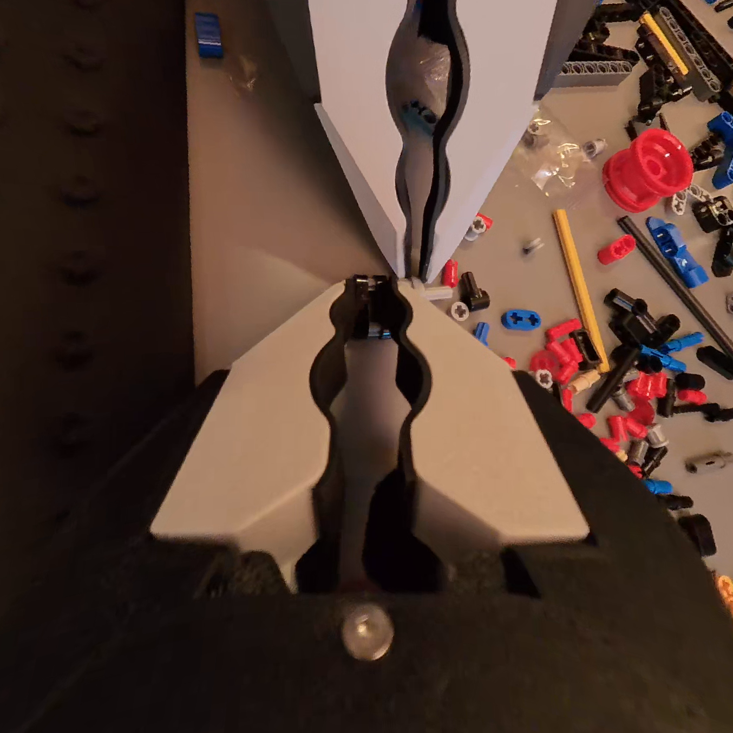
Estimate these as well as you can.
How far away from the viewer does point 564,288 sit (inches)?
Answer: It's 7 in away.
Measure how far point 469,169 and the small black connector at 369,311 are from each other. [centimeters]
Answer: Around 6 cm, point to point.
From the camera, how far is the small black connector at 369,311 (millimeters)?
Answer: Depth: 151 mm.
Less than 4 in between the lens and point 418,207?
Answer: Nope.
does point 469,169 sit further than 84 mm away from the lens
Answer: Yep.
